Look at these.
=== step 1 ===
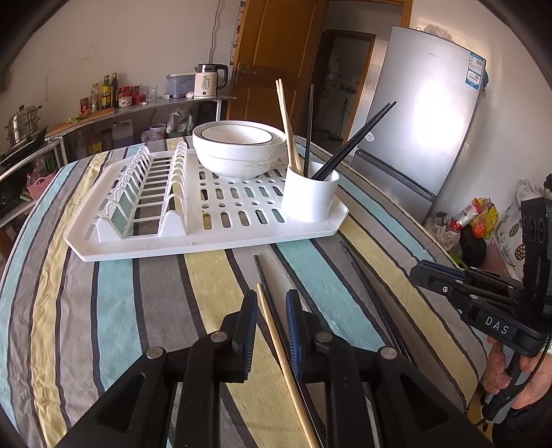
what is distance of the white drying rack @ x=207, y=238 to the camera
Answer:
about 22.3 cm
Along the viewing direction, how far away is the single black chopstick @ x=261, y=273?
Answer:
about 21.3 cm
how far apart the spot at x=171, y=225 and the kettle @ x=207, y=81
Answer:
about 124.0 cm
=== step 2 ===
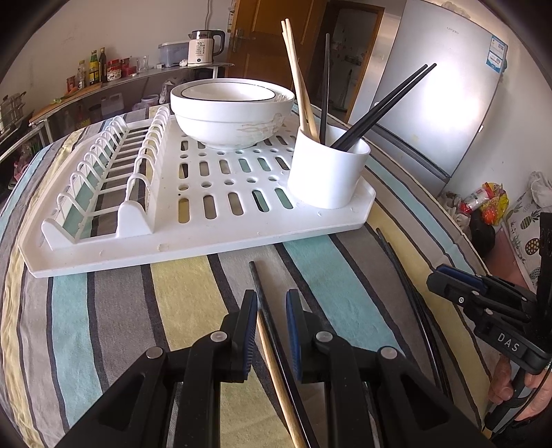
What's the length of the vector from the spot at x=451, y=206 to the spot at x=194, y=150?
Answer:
about 122.2 cm
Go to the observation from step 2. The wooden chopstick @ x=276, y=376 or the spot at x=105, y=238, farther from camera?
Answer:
the spot at x=105, y=238
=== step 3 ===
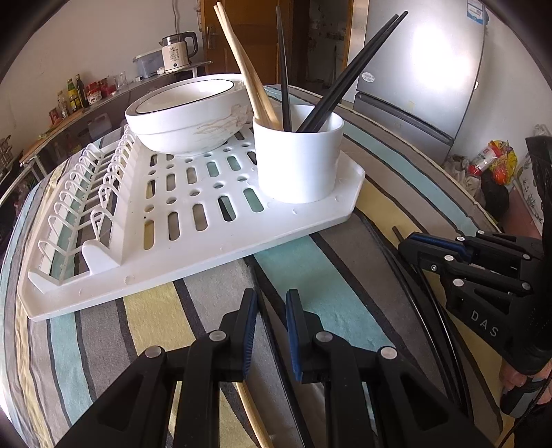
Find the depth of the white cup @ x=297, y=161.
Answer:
about 13.3 cm
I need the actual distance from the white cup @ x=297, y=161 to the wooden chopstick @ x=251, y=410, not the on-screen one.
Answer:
about 15.4 cm
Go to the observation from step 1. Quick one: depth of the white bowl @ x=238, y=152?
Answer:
about 26.4 cm
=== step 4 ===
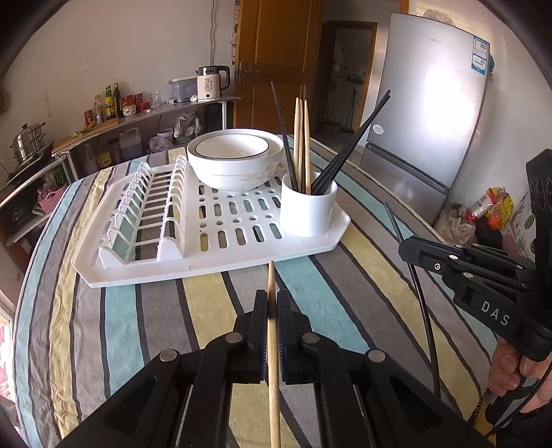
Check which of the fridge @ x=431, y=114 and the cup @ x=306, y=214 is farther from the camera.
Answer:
the fridge
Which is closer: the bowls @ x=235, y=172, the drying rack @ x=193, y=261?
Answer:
the drying rack
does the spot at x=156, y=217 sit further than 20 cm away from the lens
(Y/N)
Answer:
Y
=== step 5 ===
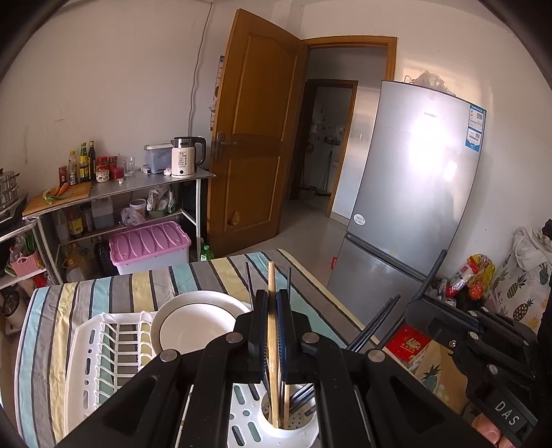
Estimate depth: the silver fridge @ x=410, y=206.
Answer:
about 73.4 cm
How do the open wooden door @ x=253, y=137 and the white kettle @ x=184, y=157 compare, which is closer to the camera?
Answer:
the white kettle
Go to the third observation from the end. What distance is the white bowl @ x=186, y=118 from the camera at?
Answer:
about 15.1 cm
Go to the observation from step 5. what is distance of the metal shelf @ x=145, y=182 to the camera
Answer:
about 100.4 cm
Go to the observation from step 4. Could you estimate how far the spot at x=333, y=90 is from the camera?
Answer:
about 274.1 cm
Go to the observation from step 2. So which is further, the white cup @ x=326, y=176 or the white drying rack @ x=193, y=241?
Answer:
the white cup
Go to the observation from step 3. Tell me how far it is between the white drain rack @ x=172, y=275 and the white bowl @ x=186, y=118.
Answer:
about 13.2 cm
